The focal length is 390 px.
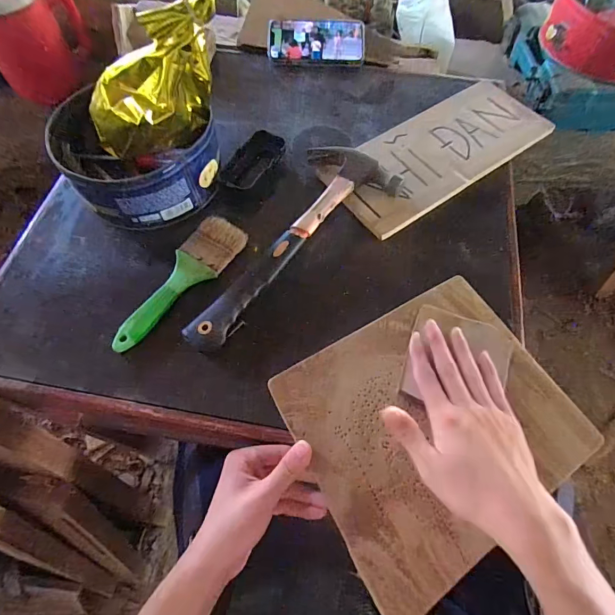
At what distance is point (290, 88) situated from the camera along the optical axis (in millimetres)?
633

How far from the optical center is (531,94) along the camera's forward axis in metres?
0.782

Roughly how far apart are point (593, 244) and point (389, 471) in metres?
1.193

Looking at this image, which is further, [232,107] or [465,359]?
[232,107]

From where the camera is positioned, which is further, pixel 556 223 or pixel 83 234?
pixel 556 223

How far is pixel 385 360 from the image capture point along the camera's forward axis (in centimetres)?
41.2

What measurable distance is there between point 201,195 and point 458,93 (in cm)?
43.5

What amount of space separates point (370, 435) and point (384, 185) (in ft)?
1.023

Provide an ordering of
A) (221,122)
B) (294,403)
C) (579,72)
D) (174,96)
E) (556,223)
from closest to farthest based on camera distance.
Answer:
(294,403)
(174,96)
(221,122)
(579,72)
(556,223)

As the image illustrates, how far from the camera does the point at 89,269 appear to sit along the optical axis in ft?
1.579

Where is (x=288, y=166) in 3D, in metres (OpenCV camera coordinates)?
(-0.027, -0.198, 0.549)

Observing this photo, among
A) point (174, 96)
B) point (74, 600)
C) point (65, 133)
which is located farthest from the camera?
point (74, 600)

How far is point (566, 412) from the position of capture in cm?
39.0

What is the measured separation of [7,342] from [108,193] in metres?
0.200

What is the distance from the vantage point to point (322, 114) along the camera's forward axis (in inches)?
23.76

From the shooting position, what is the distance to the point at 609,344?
1.156 m

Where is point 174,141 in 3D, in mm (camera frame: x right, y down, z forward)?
(-164, -205, 484)

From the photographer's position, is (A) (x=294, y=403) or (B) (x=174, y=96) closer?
(A) (x=294, y=403)

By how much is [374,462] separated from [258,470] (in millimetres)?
112

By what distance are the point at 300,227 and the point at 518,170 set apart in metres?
0.666

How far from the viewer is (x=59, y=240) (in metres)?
0.500

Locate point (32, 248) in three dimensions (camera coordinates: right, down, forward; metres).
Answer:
(-0.341, -0.074, 0.493)

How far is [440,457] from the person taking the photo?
33.6 cm
